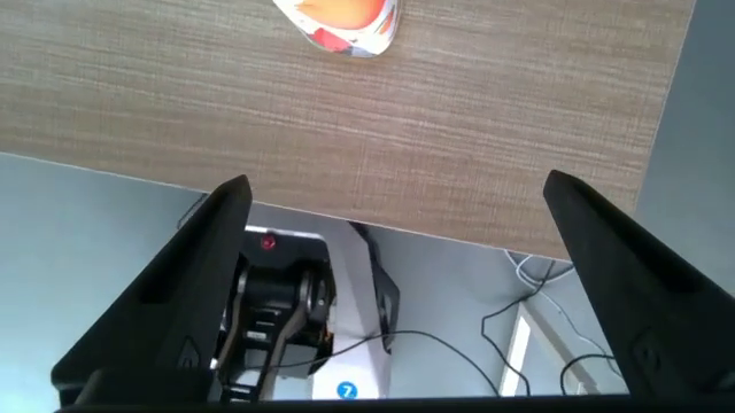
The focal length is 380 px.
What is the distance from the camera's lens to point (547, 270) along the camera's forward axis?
3.390ft

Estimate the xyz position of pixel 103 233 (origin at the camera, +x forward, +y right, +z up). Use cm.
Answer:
(112.9, -78.9, -8.6)

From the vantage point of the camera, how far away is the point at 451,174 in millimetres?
262

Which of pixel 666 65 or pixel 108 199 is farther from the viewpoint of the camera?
pixel 108 199

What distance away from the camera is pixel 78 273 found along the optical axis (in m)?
1.14

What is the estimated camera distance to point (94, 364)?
0.211 feet

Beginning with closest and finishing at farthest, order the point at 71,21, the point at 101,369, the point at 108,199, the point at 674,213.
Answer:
the point at 101,369 < the point at 71,21 < the point at 674,213 < the point at 108,199

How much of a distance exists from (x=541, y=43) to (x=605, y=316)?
0.688ft

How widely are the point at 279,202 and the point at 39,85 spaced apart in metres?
0.21

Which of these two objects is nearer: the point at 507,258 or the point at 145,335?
the point at 145,335

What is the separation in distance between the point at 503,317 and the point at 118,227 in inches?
45.86

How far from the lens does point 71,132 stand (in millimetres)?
289

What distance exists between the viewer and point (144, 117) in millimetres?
281

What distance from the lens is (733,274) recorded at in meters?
0.95

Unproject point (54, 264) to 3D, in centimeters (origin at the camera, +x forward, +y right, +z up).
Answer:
(114.2, -95.0, -18.2)

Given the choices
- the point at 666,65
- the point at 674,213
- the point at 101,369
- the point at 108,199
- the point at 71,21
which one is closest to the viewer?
the point at 101,369

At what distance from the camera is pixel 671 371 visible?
71 mm

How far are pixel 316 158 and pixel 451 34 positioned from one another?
0.12 metres

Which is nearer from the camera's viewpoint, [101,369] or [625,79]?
[101,369]

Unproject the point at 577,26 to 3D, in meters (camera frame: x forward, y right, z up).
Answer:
(0.241, 0.136, 0.115)

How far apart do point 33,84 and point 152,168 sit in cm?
11.3

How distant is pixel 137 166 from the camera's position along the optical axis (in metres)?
0.29

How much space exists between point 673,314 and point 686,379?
1.1cm
